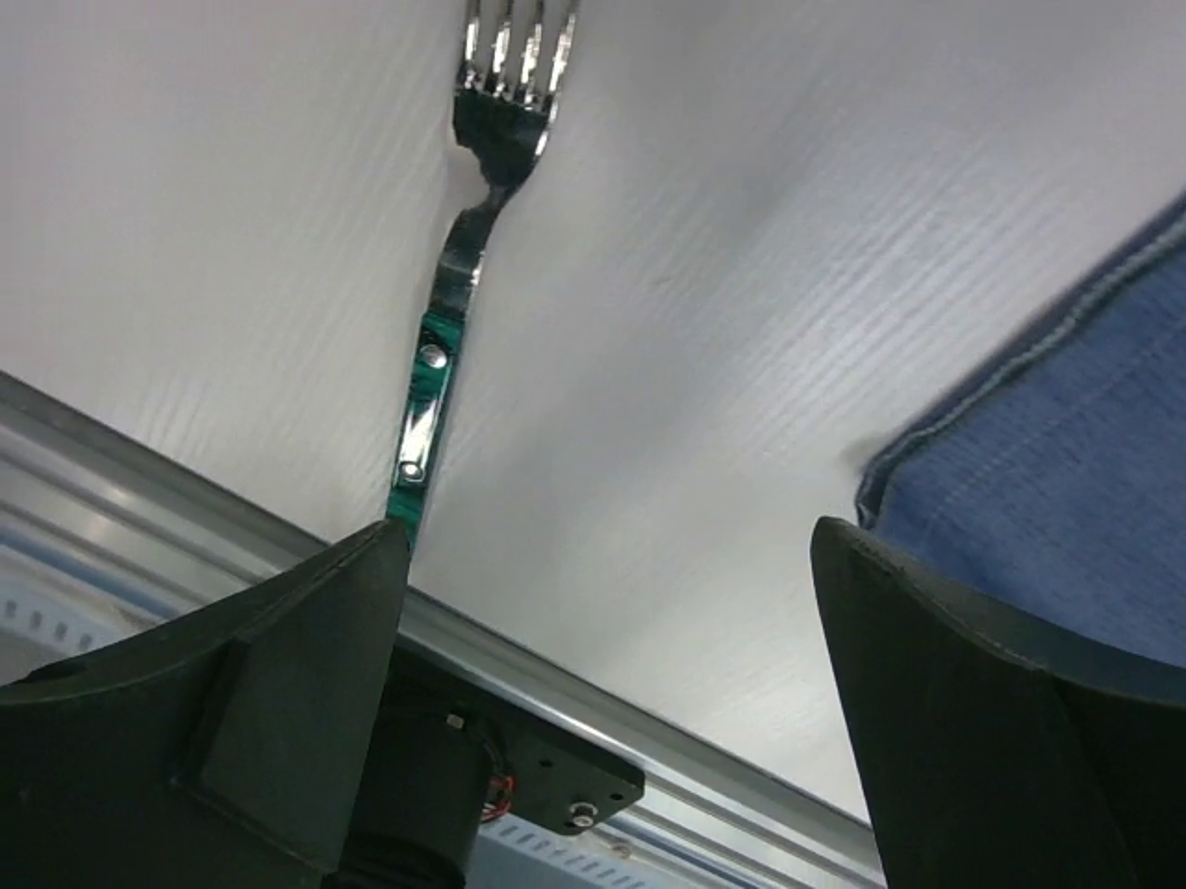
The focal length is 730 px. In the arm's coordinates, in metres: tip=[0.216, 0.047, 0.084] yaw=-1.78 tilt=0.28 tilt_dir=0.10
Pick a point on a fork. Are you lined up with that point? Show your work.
Fork: at (504, 112)
Spot straight below the gripper: (630, 368)
Error right in the picture ~ -0.029 m
Error up in the picture ~ 0.069 m
Picture right, in the arm's axes = (cos(yaw), sin(yaw)) = (cos(-1.78), sin(-1.78)) = (-0.208, -0.978)
Picture up, in the arm's axes = (-sin(yaw), cos(yaw)) = (0.978, -0.208)
Move = error right * picture right + error up * picture up = -0.029 * (-0.208, -0.978) + 0.069 * (0.978, -0.208) = (0.074, 0.014) m
Goal = tip + move = (0.216, 0.047) + (0.074, 0.014) = (0.290, 0.061) m
Length of the move = sqrt(0.074**2 + 0.014**2) = 0.075 m
Lined up (within 0.02 m)? 0.075 >= 0.02, so no
